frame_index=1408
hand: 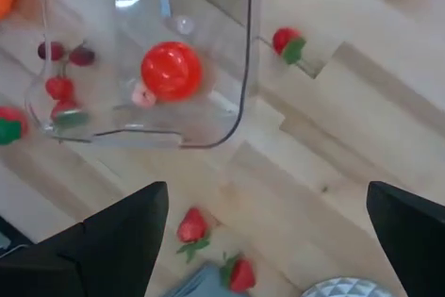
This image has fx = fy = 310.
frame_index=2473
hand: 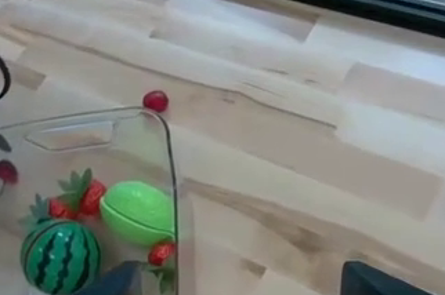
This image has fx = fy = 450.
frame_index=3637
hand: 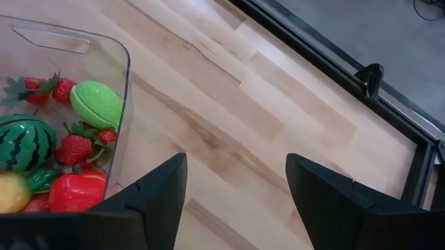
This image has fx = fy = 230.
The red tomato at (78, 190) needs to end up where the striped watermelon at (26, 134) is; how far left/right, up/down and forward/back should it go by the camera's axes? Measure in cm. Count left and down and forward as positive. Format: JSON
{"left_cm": 5.5, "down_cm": -5.6, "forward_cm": 0.3}

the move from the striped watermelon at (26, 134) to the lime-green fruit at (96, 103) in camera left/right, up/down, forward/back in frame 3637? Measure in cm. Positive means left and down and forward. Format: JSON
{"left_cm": -5.1, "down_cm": -3.5, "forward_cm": 3.8}

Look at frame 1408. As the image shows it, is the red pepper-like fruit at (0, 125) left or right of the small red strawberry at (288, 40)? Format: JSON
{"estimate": "left"}

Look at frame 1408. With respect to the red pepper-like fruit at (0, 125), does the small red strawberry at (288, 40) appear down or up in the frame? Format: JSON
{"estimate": "up"}

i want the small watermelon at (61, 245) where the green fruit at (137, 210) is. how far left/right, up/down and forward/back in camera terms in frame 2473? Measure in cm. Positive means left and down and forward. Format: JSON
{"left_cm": -5.6, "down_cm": -2.7, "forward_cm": 1.4}

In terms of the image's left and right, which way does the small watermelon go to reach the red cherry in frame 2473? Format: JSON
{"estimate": "right"}

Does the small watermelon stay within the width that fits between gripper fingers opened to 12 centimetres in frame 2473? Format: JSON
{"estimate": true}

